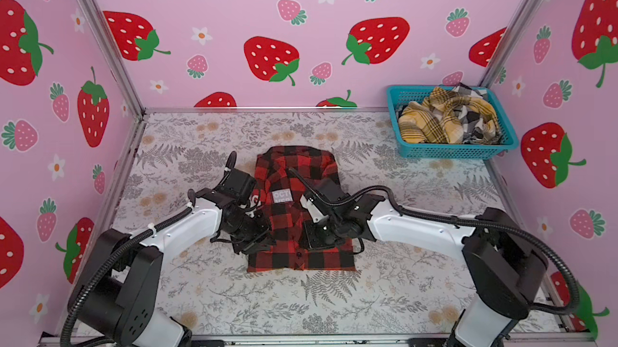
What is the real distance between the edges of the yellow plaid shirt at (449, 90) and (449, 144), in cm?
20.9
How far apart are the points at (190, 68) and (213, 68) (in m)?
0.073
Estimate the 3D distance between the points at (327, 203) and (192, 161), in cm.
55.7
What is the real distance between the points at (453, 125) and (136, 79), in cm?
103.2
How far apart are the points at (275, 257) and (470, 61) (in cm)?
86.7
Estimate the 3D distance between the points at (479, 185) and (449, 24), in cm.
48.7
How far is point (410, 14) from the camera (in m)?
1.004
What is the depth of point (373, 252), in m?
0.911
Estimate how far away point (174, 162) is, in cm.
109.9
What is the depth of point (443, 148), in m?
1.035
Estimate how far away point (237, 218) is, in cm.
70.5
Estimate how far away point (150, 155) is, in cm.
111.7
